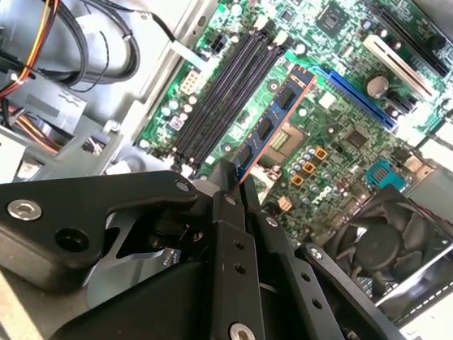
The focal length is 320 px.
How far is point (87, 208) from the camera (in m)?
0.080
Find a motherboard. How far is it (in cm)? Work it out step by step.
Position in the image: (391, 75)
Edges: (204, 30), (431, 167)
Size in the image = sqrt((431 - 204)^2 + (167 - 30)^2) = 265 px
Actual size ≈ 25.1 cm
Distance from the camera = focal length * actual size / size in the image = 320 * 25.1 / 265 = 30.3 cm
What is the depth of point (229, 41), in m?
0.280
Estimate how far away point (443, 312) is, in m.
0.231
